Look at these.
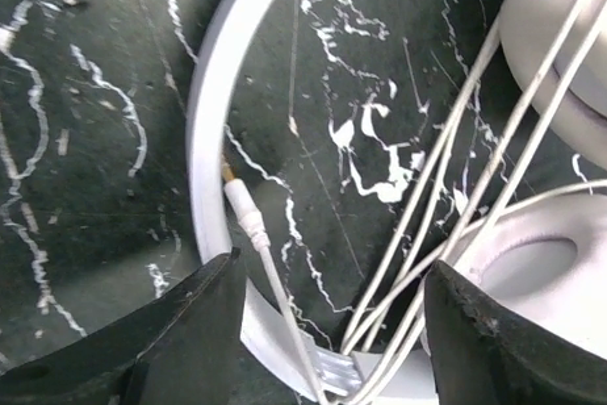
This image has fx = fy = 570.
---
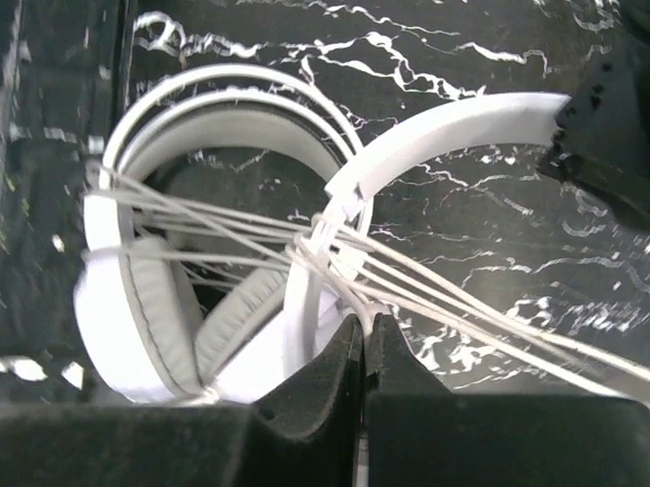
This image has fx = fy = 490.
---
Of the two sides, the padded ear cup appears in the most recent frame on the left.
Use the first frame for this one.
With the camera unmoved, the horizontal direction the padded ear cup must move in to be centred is left.
